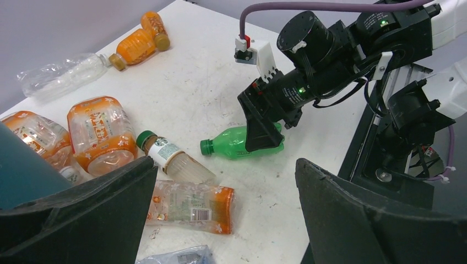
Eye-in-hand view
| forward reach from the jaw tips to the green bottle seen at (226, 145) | 19 cm. |
